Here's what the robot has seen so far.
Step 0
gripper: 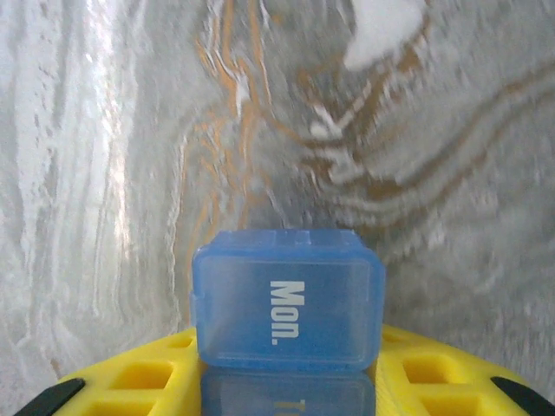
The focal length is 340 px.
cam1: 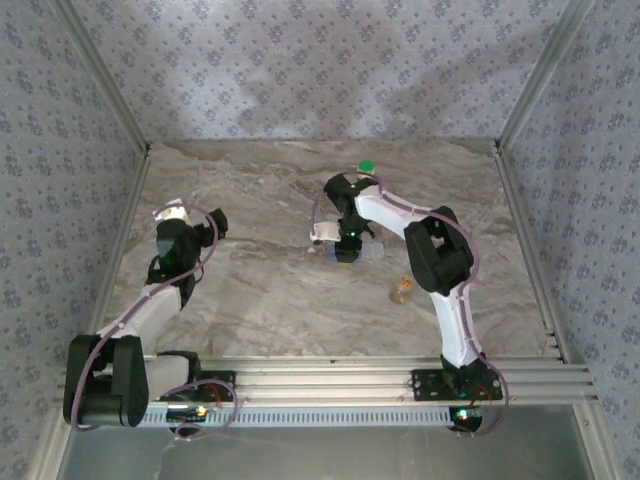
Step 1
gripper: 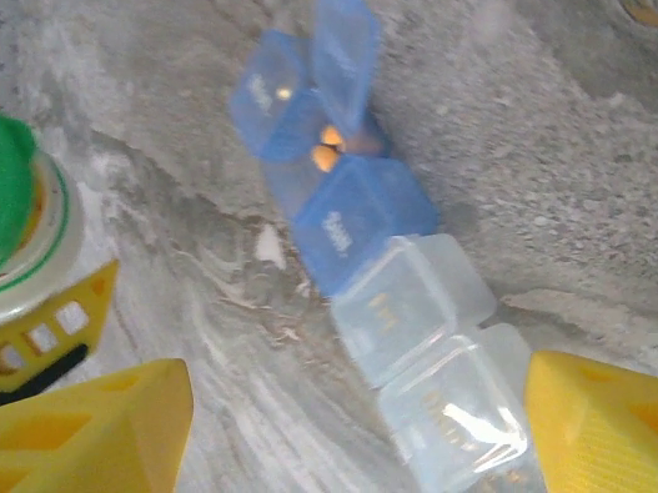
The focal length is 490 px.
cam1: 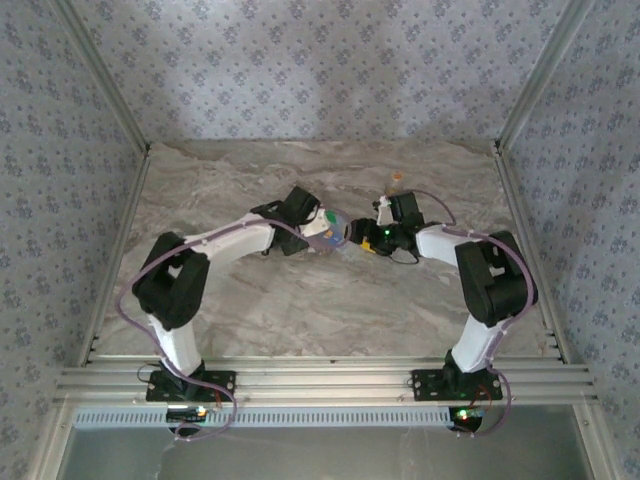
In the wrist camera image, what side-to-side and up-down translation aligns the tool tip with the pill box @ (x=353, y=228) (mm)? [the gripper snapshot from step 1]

left: 0 / up: 4

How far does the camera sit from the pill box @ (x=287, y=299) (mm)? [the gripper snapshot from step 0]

66

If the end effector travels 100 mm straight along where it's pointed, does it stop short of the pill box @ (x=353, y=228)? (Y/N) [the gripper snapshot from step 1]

N.

